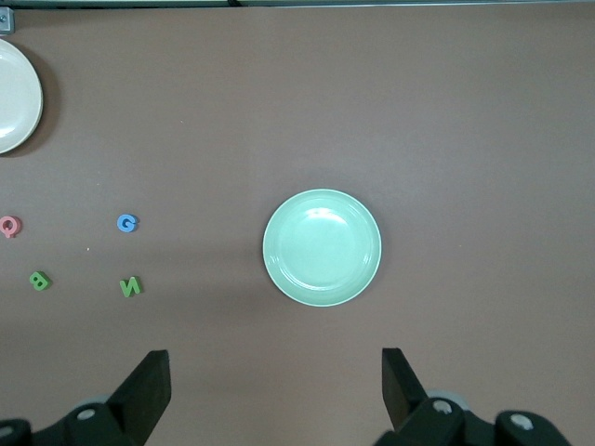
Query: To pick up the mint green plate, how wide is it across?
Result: The real width of the mint green plate is roughly 7.7 inches.
